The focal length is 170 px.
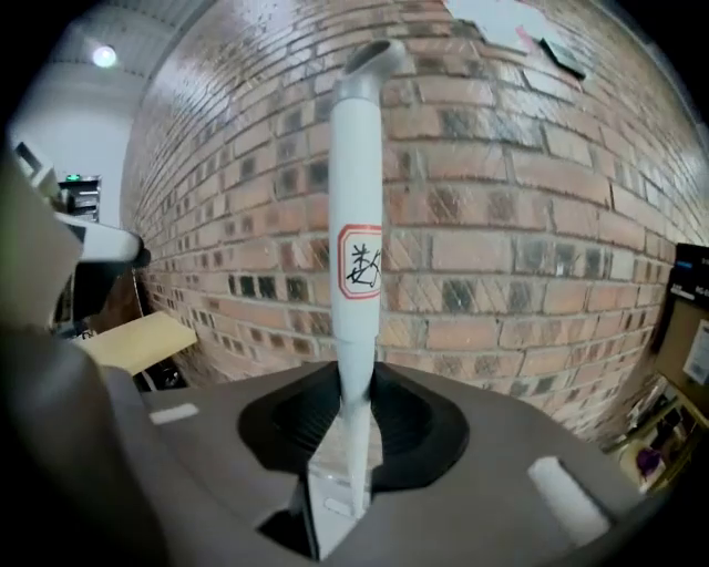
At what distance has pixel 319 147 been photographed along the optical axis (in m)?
0.217

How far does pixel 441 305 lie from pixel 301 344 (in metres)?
0.264

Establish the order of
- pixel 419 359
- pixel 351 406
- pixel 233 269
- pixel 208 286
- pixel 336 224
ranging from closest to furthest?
1. pixel 336 224
2. pixel 351 406
3. pixel 419 359
4. pixel 233 269
5. pixel 208 286

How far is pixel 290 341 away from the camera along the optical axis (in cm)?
32.0

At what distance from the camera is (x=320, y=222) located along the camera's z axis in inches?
9.67

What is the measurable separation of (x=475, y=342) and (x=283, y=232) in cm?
36.0

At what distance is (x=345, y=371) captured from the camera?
9.4 cm

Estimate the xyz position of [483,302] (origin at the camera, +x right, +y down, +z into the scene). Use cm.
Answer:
(17.7, 3.2, 20.6)

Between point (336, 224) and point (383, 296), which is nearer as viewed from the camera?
point (336, 224)

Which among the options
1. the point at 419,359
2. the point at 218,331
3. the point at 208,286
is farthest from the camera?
the point at 218,331

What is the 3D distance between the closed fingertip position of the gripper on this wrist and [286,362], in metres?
0.311

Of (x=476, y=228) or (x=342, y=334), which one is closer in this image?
(x=342, y=334)

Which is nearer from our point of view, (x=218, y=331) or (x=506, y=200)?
(x=506, y=200)

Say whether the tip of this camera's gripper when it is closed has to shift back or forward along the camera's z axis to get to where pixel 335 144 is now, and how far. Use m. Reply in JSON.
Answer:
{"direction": "back", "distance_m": 0.041}

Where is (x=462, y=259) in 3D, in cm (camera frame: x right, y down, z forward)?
(13.9, -2.8, 20.3)

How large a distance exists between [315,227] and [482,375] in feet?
1.218

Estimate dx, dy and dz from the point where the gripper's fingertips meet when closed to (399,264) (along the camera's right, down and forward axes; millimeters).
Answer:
(63, -75, 121)

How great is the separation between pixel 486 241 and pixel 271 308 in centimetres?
38.1

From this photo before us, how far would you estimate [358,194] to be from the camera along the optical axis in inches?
2.68

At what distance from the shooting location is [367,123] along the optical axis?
2.42 inches

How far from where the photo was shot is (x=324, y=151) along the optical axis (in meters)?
0.217

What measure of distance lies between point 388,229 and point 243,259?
29.5 cm

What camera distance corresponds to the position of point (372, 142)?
0.212 feet

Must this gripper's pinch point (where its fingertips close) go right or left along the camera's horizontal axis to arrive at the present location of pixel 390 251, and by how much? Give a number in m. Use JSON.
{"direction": "right", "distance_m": 0.051}

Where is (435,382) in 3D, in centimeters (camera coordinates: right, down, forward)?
(3.8, 5.0, 7.0)

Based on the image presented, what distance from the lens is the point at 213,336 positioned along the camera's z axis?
43.0 cm

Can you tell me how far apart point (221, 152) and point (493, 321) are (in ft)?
2.095
